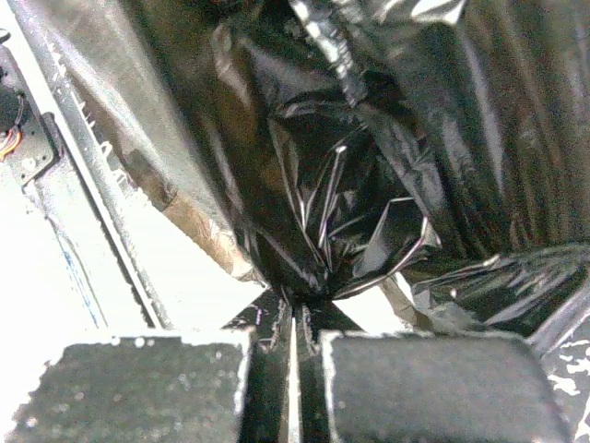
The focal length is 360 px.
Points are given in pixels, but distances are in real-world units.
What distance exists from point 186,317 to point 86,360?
38.5 cm

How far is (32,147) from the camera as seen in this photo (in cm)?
45.8

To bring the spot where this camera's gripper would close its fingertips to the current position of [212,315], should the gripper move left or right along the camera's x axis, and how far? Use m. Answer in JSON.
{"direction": "left", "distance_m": 0.090}

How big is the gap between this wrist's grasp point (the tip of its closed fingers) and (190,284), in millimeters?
275

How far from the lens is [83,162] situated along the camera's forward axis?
0.45m

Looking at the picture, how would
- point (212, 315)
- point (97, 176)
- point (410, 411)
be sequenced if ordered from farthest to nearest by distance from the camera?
1. point (97, 176)
2. point (212, 315)
3. point (410, 411)

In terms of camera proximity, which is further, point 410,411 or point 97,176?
point 97,176

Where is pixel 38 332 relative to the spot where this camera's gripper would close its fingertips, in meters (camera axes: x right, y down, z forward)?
(-0.322, 0.114, 0.295)

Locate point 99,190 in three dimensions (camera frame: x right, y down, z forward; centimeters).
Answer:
(-24.5, -4.3, 44.1)

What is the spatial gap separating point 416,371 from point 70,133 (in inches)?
21.22

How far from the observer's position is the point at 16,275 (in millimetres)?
461

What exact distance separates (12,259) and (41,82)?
0.24 m

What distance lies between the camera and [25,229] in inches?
18.09

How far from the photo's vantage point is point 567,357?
0.964 feet

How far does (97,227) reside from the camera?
43.4cm

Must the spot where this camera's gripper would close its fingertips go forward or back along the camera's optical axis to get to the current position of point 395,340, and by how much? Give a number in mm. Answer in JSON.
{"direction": "back", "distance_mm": 115}

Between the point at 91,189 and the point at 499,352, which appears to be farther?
the point at 91,189

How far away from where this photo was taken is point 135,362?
0.107 ft

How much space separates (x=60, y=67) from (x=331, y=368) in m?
0.58

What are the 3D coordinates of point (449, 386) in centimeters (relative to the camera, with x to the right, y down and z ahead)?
(1.3, 1.4, 3.1)

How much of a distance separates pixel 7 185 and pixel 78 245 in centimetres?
14.3

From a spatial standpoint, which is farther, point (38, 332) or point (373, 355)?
point (38, 332)

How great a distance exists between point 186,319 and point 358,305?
7.42 inches

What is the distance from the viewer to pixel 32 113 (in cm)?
46.2

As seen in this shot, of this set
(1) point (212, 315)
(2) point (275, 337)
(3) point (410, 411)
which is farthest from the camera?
(1) point (212, 315)

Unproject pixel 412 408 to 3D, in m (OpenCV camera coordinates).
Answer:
(0.010, 0.015, 0.030)

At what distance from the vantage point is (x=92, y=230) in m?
0.43
